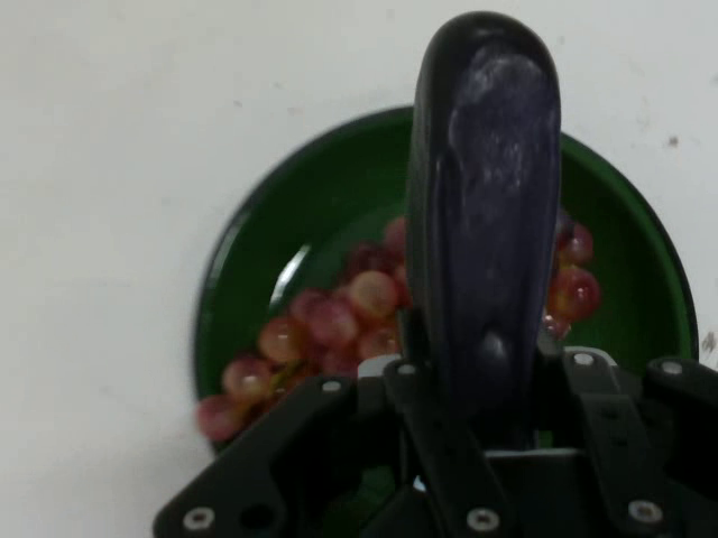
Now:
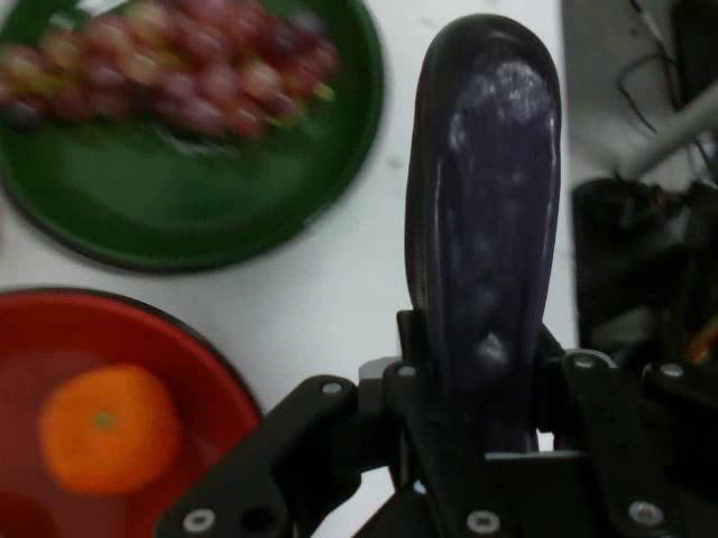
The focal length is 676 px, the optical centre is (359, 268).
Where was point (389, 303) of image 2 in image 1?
out of view
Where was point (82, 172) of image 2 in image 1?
hidden
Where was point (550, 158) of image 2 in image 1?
moved
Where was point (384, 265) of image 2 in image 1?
out of view
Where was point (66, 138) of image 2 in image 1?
hidden
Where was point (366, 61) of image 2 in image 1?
[640, 237]
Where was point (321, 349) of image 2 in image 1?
out of view
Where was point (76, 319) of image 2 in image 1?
out of view
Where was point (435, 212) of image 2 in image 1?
moved
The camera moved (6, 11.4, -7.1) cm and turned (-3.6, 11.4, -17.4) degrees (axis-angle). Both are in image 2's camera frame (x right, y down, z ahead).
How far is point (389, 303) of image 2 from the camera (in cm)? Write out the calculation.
Same point in image 1: out of view, so can't triangulate
Estimated depth ≈ 38.2 cm
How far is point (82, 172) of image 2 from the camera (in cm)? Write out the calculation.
Same point in image 1: hidden, so can't triangulate
Estimated depth ≈ 37.7 cm
